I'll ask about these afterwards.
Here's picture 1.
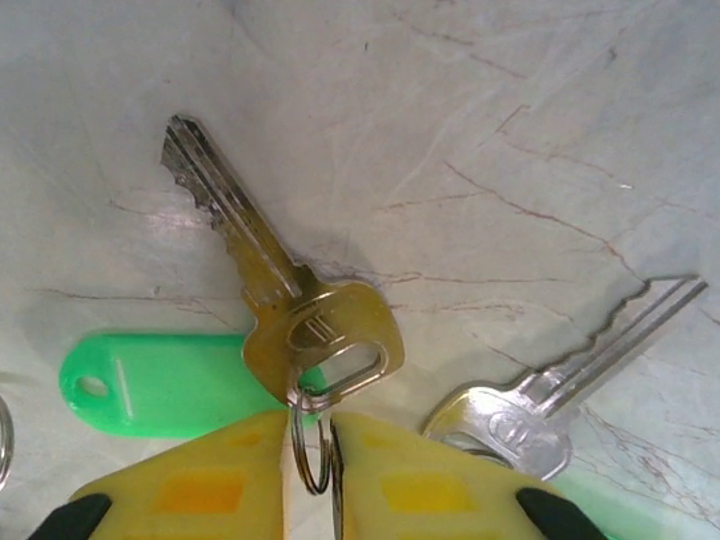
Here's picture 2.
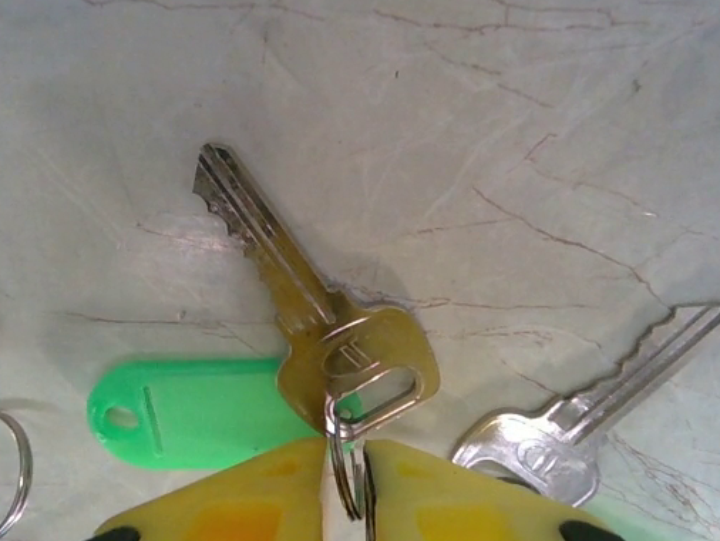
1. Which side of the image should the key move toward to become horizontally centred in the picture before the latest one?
left
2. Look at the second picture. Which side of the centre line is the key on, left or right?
right
